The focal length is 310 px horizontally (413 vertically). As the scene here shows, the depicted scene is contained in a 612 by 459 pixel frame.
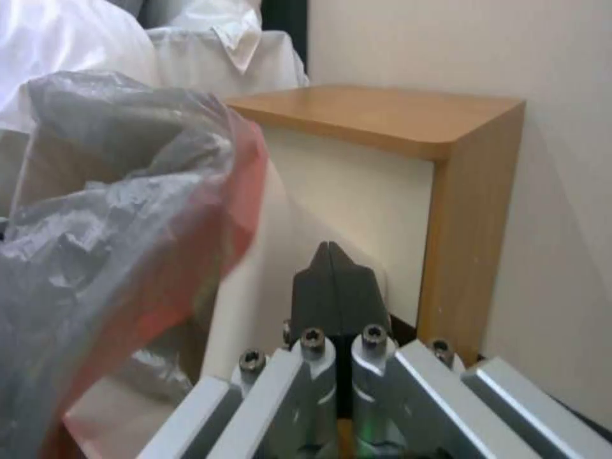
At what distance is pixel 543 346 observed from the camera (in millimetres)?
558

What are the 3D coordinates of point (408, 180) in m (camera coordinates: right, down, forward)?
(0.103, -0.038, 0.314)

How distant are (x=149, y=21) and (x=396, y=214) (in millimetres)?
606

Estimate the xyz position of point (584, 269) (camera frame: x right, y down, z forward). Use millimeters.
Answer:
(442, 46, 490)

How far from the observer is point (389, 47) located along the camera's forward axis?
2.065ft

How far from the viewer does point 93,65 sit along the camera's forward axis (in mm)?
357

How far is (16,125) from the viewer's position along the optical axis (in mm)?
293

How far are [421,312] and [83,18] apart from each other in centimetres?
48.1

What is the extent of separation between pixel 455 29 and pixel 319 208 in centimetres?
36.8

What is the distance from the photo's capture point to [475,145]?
1.097 ft

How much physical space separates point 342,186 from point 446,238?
0.123m

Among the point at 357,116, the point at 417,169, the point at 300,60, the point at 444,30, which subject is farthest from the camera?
the point at 300,60

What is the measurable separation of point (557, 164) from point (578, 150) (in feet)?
0.093

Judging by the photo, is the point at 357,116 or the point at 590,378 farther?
the point at 590,378

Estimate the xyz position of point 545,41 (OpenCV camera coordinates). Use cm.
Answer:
(35.7, -21.3, 46.1)

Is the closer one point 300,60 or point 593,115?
point 593,115

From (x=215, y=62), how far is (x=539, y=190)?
59.3 centimetres

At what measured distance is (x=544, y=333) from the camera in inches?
21.74

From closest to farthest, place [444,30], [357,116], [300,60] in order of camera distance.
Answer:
1. [357,116]
2. [444,30]
3. [300,60]

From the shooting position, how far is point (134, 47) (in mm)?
420

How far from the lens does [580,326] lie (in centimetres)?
51.2

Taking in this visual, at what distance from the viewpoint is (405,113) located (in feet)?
1.303

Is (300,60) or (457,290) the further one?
(300,60)
